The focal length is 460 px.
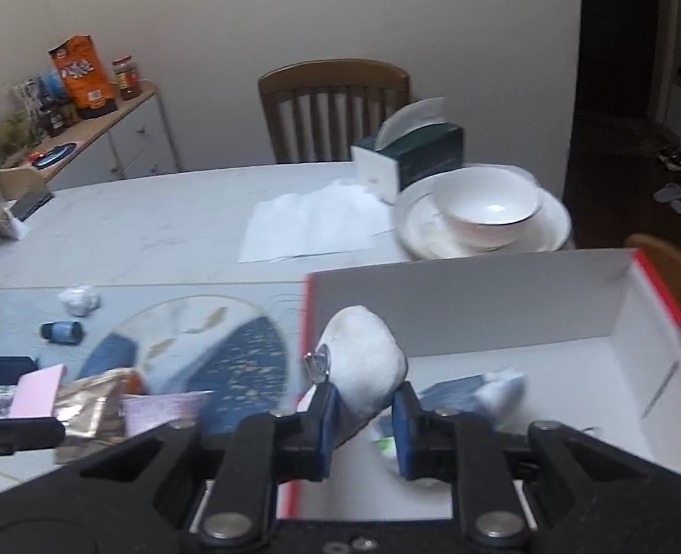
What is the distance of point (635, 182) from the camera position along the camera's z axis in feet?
6.597

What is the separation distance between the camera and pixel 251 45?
1235 mm

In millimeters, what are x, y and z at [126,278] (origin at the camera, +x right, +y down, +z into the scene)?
(-293, 1, 584)

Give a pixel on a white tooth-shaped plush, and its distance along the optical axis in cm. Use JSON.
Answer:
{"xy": [365, 360], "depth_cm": 13.8}

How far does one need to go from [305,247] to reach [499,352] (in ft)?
0.902

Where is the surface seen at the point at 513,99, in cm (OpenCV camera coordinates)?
(51.0, -53.3, 124.1)

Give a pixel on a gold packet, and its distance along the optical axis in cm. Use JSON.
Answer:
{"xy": [88, 401], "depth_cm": 37.1}

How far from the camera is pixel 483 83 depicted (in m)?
1.225

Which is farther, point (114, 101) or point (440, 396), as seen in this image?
point (114, 101)

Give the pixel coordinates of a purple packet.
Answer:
[160,410]

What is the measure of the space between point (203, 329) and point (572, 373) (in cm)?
38.0

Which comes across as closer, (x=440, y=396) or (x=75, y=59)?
(x=440, y=396)

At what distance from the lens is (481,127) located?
4.332 feet

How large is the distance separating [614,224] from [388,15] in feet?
4.405

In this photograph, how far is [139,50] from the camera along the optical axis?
126.2cm

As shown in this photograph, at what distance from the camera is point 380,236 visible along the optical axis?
1.899 ft

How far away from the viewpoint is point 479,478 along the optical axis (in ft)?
0.233

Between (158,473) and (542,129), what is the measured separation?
146.6cm

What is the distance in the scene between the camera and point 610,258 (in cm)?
34.3

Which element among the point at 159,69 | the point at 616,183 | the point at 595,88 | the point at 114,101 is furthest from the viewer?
the point at 595,88
